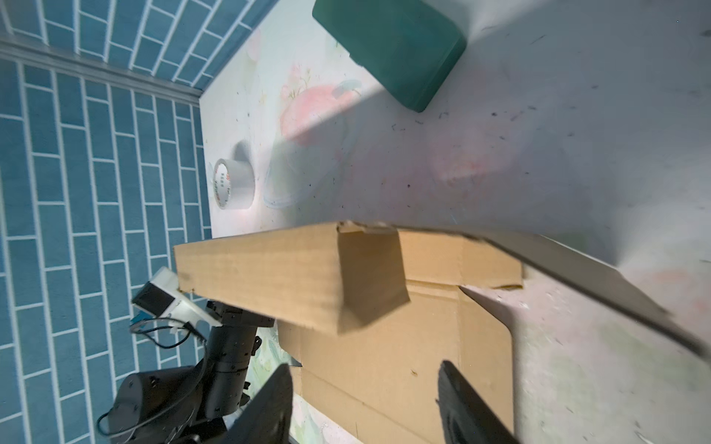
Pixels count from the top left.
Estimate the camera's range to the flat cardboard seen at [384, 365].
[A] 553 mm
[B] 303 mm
[B]
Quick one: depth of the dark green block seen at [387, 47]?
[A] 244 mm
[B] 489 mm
[A]
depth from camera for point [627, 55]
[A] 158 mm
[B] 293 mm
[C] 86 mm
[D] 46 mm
[A]
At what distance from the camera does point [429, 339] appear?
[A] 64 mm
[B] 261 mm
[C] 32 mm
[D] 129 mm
[B]
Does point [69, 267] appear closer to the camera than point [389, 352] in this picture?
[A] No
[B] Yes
[A]
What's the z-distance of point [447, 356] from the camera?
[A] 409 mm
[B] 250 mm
[B]
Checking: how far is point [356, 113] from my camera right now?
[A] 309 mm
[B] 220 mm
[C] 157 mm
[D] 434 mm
[A]
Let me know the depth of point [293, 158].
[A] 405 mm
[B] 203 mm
[A]
